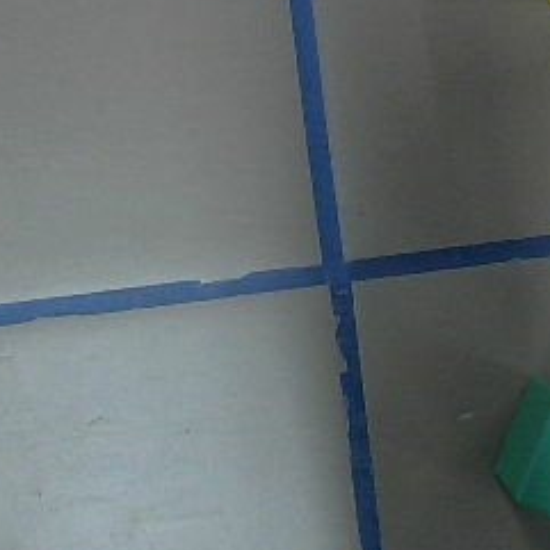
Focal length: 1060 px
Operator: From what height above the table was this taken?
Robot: 0.484 m
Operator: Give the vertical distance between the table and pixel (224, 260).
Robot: 0.000 m
